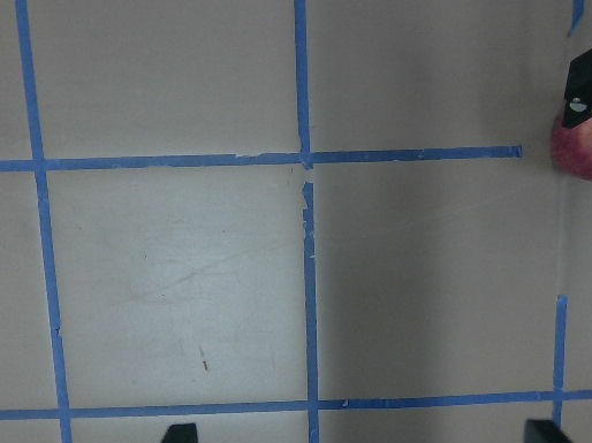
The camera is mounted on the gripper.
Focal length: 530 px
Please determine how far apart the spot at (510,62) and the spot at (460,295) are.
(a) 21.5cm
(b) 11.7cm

(a) 21.5cm

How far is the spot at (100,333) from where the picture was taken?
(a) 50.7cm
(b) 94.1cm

(a) 50.7cm

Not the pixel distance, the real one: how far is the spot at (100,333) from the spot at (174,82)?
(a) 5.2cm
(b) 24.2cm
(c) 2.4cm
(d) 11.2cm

(b) 24.2cm

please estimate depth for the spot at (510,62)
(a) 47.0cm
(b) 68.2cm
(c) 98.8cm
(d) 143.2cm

(a) 47.0cm

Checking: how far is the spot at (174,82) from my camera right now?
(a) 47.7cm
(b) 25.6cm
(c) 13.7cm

(a) 47.7cm

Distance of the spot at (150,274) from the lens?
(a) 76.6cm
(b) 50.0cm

(b) 50.0cm

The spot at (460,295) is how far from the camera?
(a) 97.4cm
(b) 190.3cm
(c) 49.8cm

(c) 49.8cm

